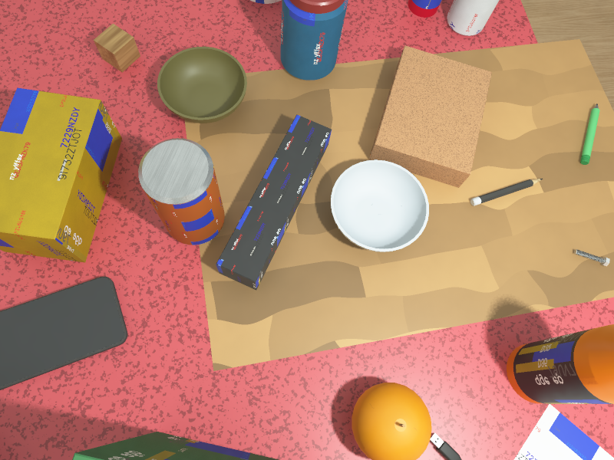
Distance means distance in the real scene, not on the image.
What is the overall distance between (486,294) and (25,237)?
18.74 inches

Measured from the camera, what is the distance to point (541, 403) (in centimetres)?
48.5

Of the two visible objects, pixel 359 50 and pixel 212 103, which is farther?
pixel 359 50

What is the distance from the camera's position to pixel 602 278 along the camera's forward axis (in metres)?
0.543

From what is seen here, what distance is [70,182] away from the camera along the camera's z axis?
45.1cm

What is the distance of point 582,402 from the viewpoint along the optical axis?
1.351ft

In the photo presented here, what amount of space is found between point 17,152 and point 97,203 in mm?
89

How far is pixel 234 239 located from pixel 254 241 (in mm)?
21

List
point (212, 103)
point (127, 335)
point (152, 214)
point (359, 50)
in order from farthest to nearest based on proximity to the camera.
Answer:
1. point (359, 50)
2. point (212, 103)
3. point (152, 214)
4. point (127, 335)

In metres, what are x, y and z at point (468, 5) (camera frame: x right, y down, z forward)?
(0.209, -0.290, 0.607)

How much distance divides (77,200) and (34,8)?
32.6 cm

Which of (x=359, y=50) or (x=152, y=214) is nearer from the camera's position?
(x=152, y=214)

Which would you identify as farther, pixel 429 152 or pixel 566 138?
pixel 566 138

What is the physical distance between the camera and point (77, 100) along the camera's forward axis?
1.584 feet

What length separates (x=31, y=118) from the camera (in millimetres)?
472

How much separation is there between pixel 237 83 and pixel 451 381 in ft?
1.390

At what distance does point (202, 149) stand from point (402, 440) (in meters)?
0.312

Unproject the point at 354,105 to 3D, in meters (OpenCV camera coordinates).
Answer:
(0.060, -0.159, 0.599)

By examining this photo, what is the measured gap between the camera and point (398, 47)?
2.092 feet

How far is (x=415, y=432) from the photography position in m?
0.409

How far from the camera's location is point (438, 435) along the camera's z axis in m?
0.471

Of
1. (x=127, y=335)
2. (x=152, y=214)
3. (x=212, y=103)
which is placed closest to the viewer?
(x=127, y=335)

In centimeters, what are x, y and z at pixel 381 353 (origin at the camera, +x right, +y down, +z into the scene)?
(7.9, 13.1, 49.4)
